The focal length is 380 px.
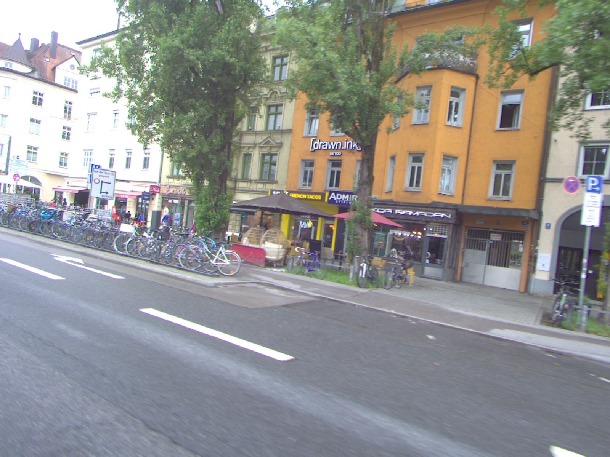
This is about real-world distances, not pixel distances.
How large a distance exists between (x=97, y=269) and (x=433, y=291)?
35.7ft

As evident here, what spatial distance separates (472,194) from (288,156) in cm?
1217

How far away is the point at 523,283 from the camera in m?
17.0

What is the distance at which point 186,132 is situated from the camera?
16.5 metres

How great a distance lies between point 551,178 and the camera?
1653 centimetres

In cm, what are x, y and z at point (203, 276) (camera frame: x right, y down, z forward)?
(-276, 127, 1044)

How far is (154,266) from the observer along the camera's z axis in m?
11.2

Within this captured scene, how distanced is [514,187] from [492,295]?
5.92m

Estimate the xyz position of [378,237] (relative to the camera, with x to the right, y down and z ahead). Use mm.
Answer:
(3923, 482, 19954)

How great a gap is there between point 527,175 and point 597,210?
30.5 feet

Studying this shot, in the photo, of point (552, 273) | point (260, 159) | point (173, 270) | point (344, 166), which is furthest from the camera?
point (260, 159)

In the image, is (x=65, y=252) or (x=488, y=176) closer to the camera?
(x=65, y=252)

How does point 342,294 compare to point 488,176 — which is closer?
point 342,294

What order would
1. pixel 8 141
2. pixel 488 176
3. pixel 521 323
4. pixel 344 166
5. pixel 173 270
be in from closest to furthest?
pixel 521 323 → pixel 173 270 → pixel 488 176 → pixel 344 166 → pixel 8 141

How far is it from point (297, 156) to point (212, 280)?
16.3 meters

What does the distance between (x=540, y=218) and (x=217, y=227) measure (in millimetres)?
15003

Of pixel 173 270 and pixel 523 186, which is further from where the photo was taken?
pixel 523 186

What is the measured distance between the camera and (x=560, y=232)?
16272 millimetres

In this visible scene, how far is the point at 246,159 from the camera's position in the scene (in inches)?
1106

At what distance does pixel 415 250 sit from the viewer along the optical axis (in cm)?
2546

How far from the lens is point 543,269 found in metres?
16.5

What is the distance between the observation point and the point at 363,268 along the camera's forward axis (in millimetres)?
12231

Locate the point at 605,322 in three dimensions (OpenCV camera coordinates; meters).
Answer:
(8.03, 2.43, 9.52)
